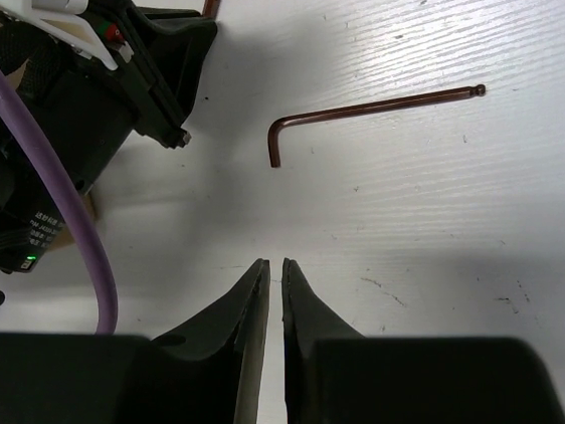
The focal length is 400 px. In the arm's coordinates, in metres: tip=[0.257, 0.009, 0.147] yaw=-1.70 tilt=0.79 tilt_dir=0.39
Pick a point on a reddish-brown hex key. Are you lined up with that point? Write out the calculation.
Reddish-brown hex key: at (460, 92)
Going straight down, the gripper lands at: (373, 208)
Error right in the picture ~ 0.048 m
Error up in the picture ~ 0.074 m
Picture right, in the arm's axes = (cos(yaw), sin(yaw)) = (cos(-1.70), sin(-1.70)) = (-0.129, -0.992)
Picture up, in the arm's axes = (-sin(yaw), cos(yaw)) = (0.992, -0.129)
Move = error right * picture right + error up * picture up = 0.048 * (-0.129, -0.992) + 0.074 * (0.992, -0.129) = (0.067, -0.057) m
New position = tip + move = (0.257, 0.009) + (0.067, -0.057) = (0.324, -0.048) m
Distance to move = sqrt(0.067**2 + (-0.057)**2) = 0.088 m
Lined up (within 0.02 m)? 0.088 >= 0.02, so no
